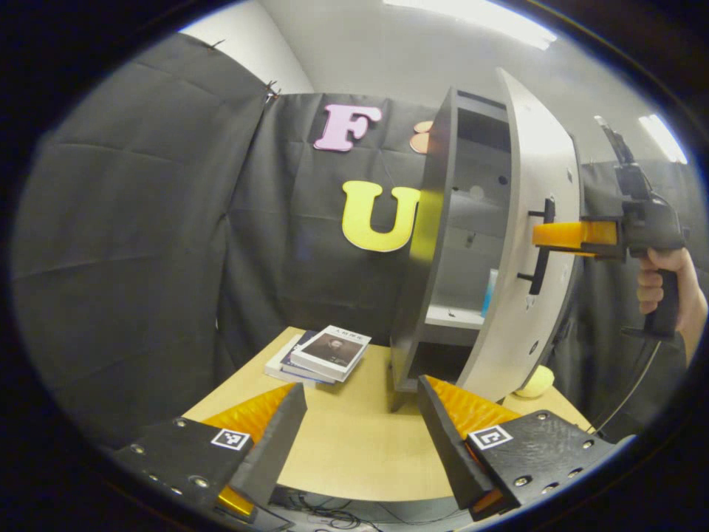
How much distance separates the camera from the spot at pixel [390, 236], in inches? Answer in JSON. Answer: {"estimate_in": 37.6}
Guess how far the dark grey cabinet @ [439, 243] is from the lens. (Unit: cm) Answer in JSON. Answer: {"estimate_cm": 45.4}
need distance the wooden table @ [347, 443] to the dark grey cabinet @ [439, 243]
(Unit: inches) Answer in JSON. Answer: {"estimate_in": 22.5}
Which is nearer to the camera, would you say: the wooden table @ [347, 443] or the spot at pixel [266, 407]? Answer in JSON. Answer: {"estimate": "spot at pixel [266, 407]"}
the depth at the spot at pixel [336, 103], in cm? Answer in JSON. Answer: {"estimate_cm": 96.0}
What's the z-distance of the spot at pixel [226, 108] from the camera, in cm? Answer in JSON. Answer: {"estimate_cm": 72.0}
